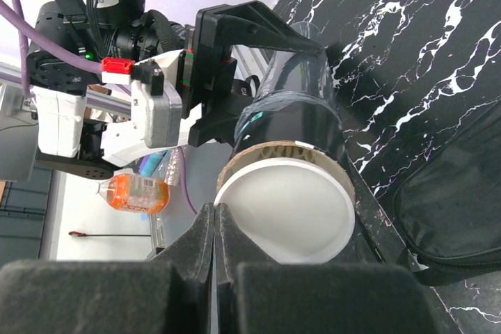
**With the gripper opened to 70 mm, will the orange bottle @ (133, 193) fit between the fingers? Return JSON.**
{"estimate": false}

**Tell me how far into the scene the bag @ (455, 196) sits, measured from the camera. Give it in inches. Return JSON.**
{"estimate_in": 10.6}

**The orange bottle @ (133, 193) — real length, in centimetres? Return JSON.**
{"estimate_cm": 18.2}

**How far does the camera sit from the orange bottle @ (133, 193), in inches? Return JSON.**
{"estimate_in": 30.2}

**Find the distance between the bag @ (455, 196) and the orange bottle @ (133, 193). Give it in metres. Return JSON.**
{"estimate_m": 0.662}

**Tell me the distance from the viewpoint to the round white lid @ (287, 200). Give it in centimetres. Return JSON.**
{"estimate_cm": 13.3}

